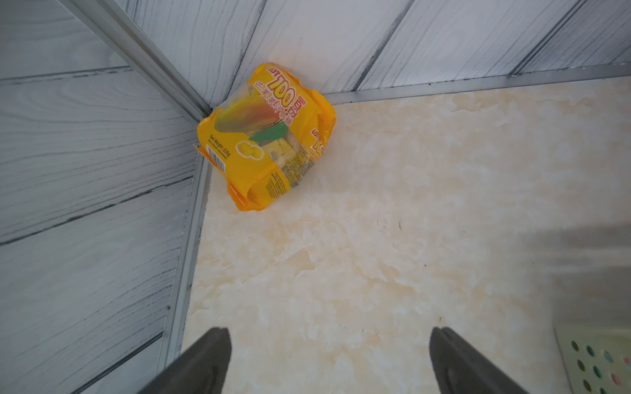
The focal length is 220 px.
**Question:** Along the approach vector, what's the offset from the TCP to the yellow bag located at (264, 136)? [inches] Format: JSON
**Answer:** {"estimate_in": 9.2}

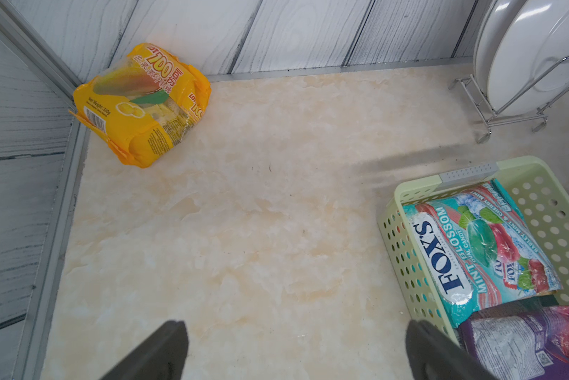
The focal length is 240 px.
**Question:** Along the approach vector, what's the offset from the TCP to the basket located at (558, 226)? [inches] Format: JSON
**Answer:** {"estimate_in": 7.0}

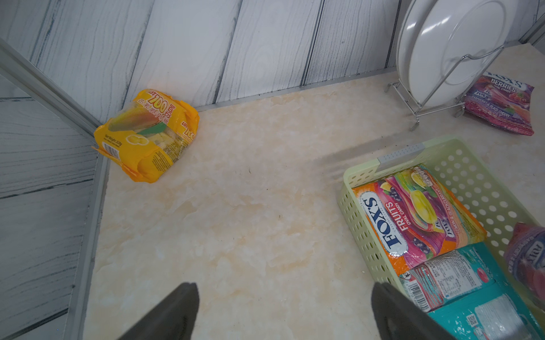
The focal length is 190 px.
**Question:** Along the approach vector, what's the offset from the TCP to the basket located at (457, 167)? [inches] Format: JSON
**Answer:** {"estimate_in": 8.8}

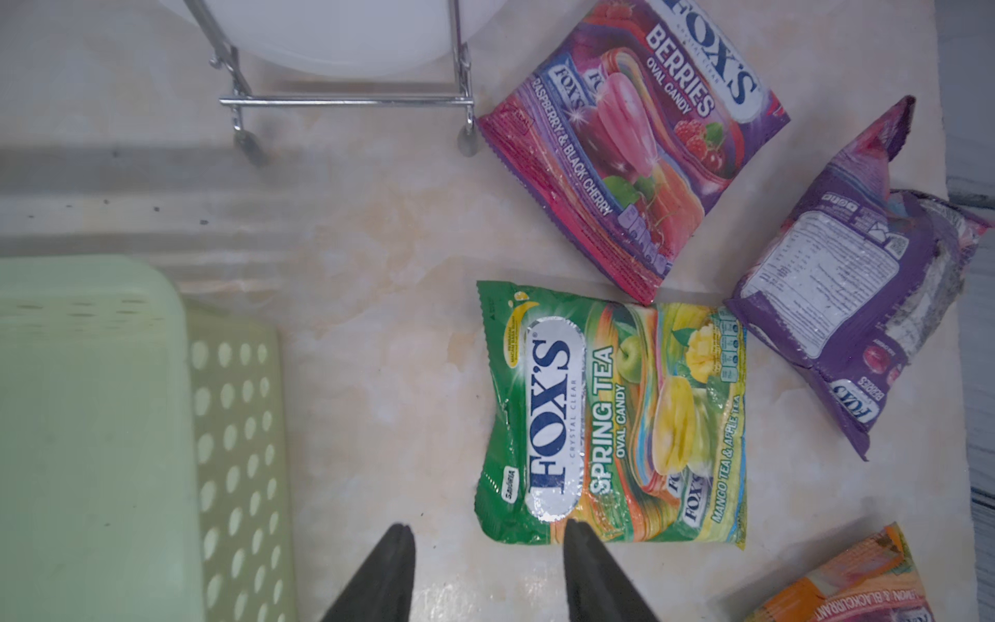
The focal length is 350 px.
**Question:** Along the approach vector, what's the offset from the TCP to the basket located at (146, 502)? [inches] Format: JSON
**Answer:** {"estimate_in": 2.0}

